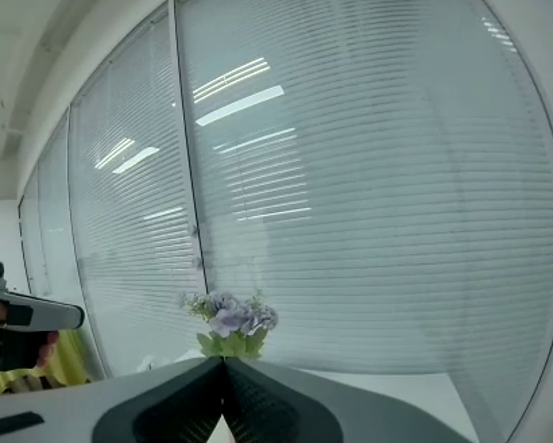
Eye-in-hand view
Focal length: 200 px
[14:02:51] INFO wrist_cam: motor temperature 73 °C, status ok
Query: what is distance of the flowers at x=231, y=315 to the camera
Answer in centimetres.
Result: about 28.4 cm
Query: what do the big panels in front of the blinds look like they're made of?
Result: glass
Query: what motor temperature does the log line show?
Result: the log line shows a motor temperature of 73 °C.
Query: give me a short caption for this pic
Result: gripper near a glass wall with blinds
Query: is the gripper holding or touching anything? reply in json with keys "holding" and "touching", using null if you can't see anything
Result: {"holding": null, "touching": null}
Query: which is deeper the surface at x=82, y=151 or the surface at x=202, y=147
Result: the surface at x=82, y=151
